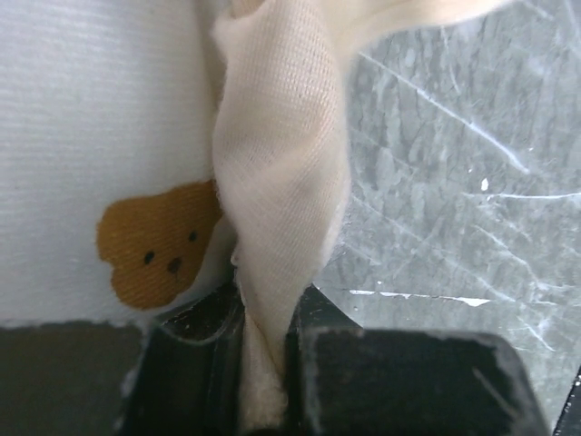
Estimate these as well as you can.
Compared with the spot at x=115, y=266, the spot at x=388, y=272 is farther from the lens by 0.175 m.
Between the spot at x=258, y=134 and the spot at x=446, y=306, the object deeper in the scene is the spot at x=446, y=306.
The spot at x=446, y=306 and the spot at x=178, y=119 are 0.249 m apart.
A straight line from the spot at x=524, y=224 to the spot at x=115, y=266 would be 0.271 m long.
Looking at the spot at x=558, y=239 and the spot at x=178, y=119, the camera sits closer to the spot at x=178, y=119.
